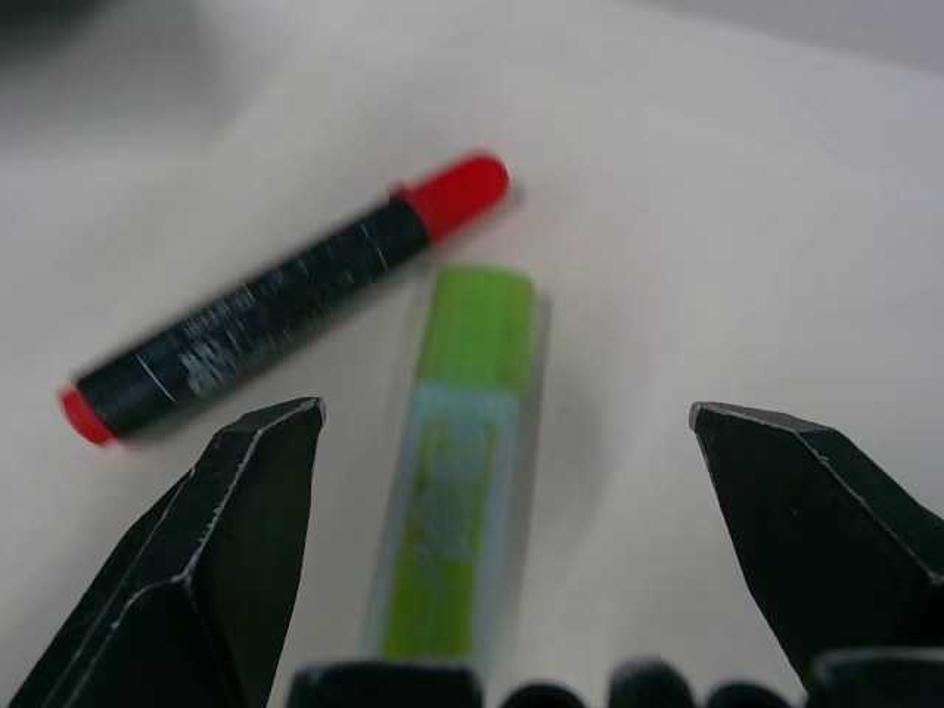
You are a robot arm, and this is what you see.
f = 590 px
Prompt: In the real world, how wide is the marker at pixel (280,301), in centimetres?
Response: 2.0cm.

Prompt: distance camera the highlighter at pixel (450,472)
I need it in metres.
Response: 0.130m.

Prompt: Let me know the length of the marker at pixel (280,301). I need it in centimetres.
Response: 12.9cm.

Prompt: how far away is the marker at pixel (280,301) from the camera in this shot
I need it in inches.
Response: 5.7in.

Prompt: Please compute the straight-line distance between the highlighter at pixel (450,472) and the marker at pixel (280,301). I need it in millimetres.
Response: 60mm.

